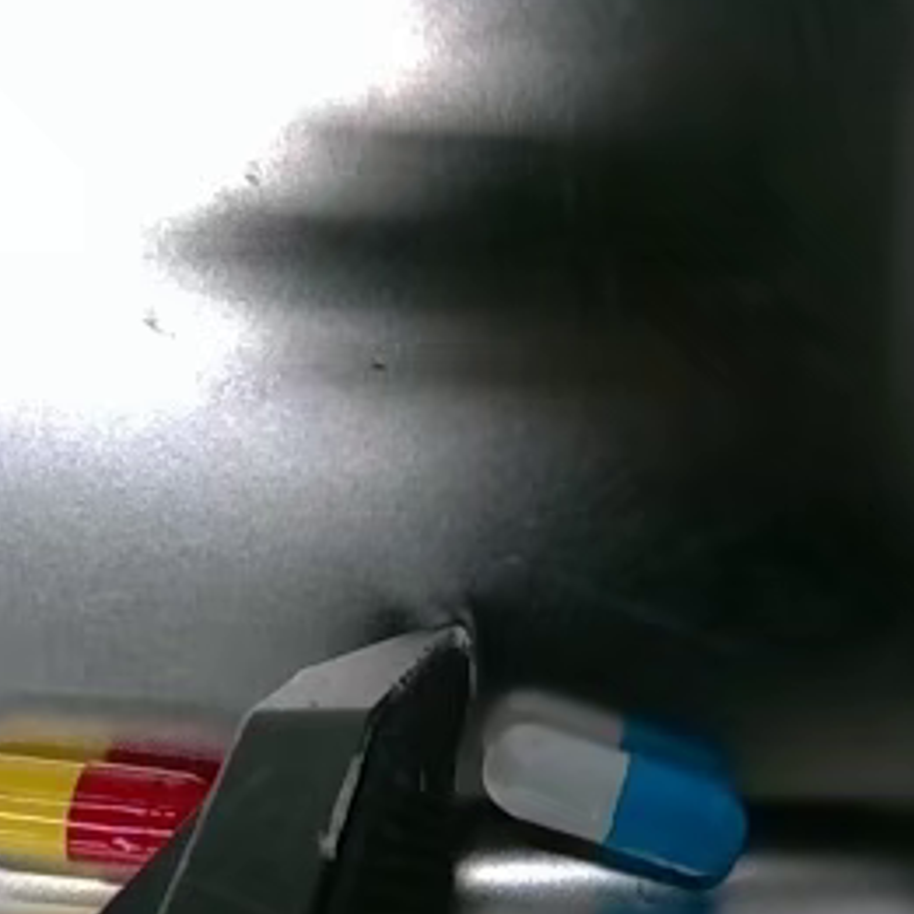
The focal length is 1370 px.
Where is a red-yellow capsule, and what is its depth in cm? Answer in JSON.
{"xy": [78, 800], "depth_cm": 9.9}
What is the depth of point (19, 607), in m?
0.10
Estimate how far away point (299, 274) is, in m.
0.10
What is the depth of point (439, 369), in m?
0.10
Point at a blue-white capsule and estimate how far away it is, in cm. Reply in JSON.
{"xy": [611, 793], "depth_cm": 10.3}
